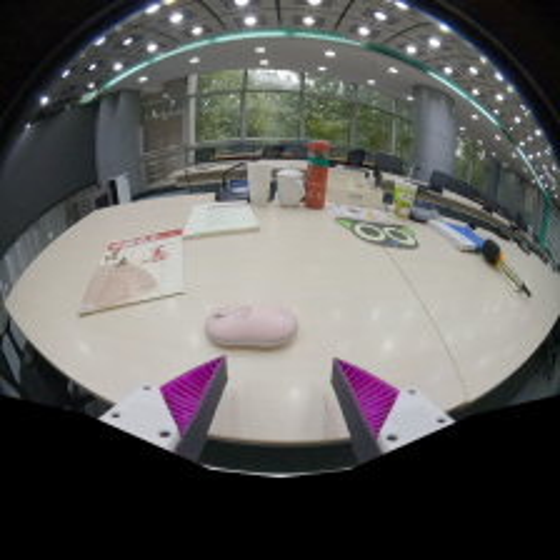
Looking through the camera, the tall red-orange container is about 57 cm away.
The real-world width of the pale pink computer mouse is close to 4 cm.
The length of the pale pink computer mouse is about 10 cm.
